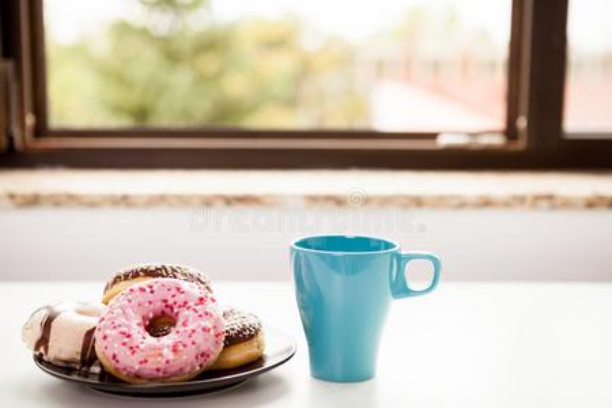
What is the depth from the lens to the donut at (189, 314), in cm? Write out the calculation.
Edge pixels: (94, 332), (225, 332)
Actual span across the view ≈ 9.9 cm
Apparent span = 225 - 94 = 131 px
Focal length ≈ 780 px
Depth = focal length · actual span / apparent span = 780 · 9.9 / 131 = 58.9 cm
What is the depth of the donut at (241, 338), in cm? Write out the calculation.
Edge pixels: (230, 306), (230, 369)
Actual span across the view ≈ 5.0 cm
Apparent span = 369 - 306 = 63 px
Depth = focal length · actual span / apparent span = 780 · 5.0 / 63 = 61.9 cm
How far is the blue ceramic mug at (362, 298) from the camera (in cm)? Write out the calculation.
Edge pixels: (292, 272), (441, 272)
Actual span across the view ≈ 12.1 cm
Apparent span = 441 - 292 = 149 px
Depth = focal length · actual span / apparent span = 780 · 12.1 / 149 = 63.3 cm
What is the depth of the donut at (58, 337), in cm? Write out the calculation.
Edge pixels: (21, 331), (94, 331)
Actual span across the view ≈ 5.7 cm
Apparent span = 94 - 21 = 73 px
Depth = focal length · actual span / apparent span = 780 · 5.7 / 73 = 60.9 cm
